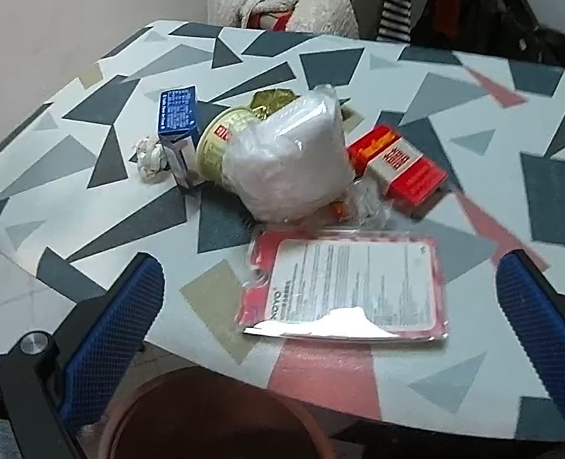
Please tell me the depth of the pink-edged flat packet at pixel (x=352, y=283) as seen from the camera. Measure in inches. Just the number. 12.8
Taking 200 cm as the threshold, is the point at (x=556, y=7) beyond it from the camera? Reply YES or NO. NO
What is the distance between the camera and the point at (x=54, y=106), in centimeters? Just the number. 59.3
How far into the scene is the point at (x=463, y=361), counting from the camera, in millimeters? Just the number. 278
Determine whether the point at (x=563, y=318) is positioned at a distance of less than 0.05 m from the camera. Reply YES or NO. NO
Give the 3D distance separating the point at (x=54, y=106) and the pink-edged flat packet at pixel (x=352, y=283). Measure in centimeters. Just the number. 56.2
